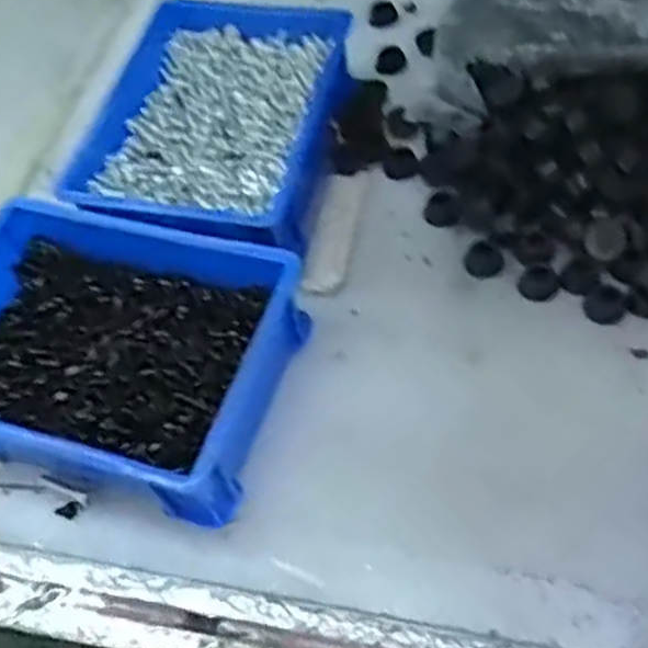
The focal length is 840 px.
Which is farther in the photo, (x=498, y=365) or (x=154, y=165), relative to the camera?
(x=154, y=165)

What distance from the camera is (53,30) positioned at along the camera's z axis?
0.699 meters

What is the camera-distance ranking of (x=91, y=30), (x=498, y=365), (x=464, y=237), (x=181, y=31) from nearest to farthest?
(x=498, y=365) → (x=464, y=237) → (x=181, y=31) → (x=91, y=30)

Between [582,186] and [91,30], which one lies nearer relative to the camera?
[582,186]

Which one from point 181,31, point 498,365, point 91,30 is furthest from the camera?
point 91,30

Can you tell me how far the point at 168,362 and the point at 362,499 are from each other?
5.34 inches

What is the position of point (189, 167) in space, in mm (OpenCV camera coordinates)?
(-86, -101, 550)

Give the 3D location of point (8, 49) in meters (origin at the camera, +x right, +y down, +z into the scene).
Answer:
(-0.252, -0.221, 0.694)

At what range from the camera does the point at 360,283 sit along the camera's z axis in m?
0.524

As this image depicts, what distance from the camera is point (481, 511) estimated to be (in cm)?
44.3

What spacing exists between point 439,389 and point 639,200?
17.2cm

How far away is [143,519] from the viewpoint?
46.6 cm

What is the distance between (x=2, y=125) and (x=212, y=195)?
22.3 centimetres

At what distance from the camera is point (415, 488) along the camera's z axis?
454 millimetres

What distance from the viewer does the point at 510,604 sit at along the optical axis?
1.361 ft

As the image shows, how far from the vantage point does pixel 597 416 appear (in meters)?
0.457

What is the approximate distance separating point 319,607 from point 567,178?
0.292 m

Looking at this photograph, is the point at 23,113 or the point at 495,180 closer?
the point at 495,180

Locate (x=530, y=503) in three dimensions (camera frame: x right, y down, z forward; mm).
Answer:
(109, 95, 439)

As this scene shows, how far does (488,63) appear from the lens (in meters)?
0.541

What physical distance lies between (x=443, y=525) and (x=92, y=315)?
242 millimetres

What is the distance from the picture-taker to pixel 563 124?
20.28 inches

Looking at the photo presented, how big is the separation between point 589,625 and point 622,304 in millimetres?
188
